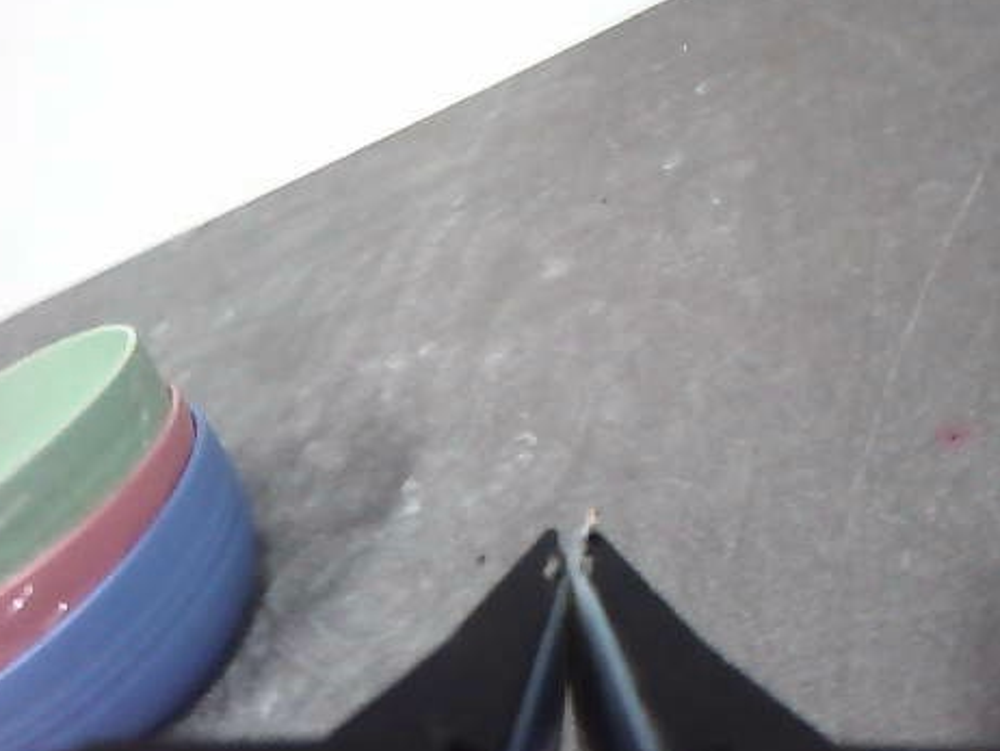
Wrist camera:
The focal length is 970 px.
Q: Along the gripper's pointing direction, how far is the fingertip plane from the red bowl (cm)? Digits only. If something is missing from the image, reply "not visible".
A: 12.7
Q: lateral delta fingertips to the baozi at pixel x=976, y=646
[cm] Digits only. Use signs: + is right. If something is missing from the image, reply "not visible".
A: not visible
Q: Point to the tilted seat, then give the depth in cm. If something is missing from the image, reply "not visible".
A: not visible
